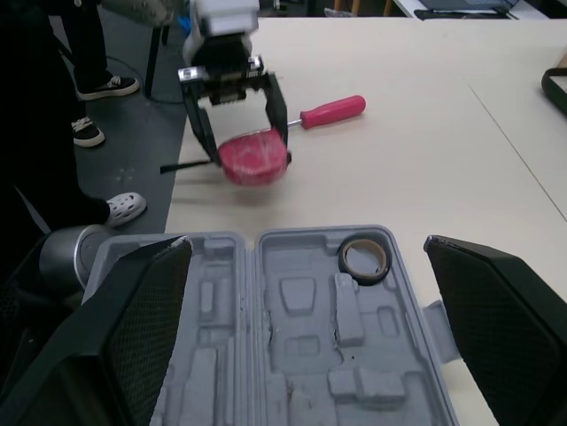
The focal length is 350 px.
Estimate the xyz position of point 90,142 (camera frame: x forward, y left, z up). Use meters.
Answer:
(1.408, 0.794, 0.298)

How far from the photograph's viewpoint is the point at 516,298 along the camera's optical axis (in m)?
0.065

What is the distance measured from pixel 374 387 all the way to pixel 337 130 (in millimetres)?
291

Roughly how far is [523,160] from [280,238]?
1.041 feet

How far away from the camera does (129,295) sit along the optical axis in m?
0.064

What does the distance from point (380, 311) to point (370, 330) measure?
18 mm

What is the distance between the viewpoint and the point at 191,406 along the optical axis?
213 millimetres

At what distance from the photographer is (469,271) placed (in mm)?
80

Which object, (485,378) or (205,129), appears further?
(205,129)

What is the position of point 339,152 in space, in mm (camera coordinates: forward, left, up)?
(396, -63, 72)

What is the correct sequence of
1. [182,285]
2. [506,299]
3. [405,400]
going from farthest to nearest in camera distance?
[405,400] → [182,285] → [506,299]

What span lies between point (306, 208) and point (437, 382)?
7.16 inches

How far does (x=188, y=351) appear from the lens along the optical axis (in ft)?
0.801

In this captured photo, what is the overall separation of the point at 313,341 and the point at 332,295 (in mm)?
40

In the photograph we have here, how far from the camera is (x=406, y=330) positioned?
255 mm

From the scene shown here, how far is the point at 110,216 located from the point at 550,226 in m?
1.168

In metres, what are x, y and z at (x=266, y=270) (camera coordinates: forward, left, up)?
(0.286, 0.015, -0.045)

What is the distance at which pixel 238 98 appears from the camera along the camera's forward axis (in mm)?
332

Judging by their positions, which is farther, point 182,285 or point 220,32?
point 220,32

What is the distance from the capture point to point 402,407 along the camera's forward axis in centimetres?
22.6

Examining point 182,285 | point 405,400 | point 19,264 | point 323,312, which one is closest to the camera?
point 182,285

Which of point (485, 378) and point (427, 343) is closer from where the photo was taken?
point (485, 378)

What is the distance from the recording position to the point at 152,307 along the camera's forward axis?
7.2 cm
